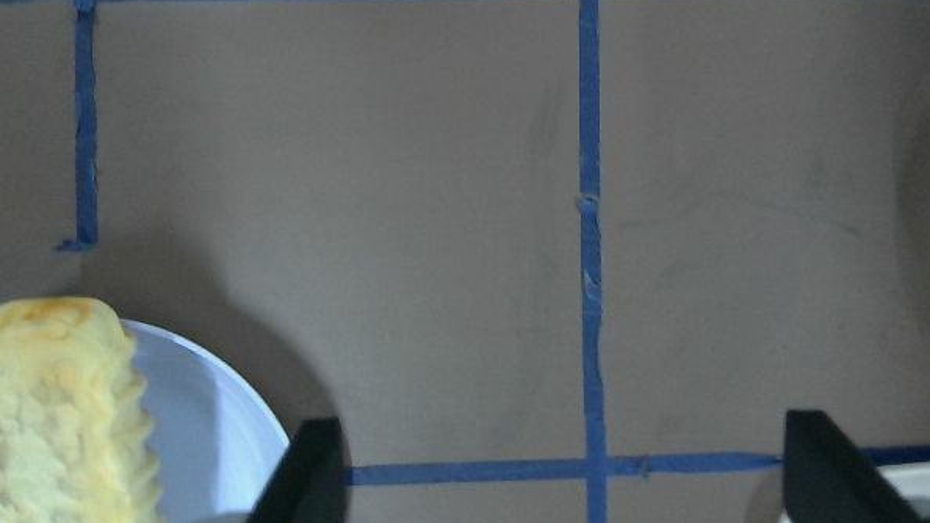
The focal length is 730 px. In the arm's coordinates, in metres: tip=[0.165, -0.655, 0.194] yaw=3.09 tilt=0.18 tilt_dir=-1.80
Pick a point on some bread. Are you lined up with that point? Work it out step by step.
Bread: at (79, 464)
Where the gripper would land: (518, 312)
Offset right in the image ≈ -0.183 m
Offset up in the image ≈ -0.050 m
Image right, in the arm's axes = (cos(yaw), sin(yaw)) = (cos(3.09), sin(3.09)) = (-0.999, 0.052)
Image up, in the arm's axes = (-sin(yaw), cos(yaw)) = (-0.052, -0.999)
Move = offset right × image right + offset up × image up = -0.183 × (-0.999, 0.052) + (-0.050) × (-0.052, -0.999) = (0.185, 0.040) m
Goal = tip + move = (0.165, -0.655) + (0.185, 0.040) = (0.350, -0.615) m
Distance to move = √(0.185² + 0.040²) = 0.189 m
Lined up (within 0.02 m)? 0.189 ≥ 0.02, so no
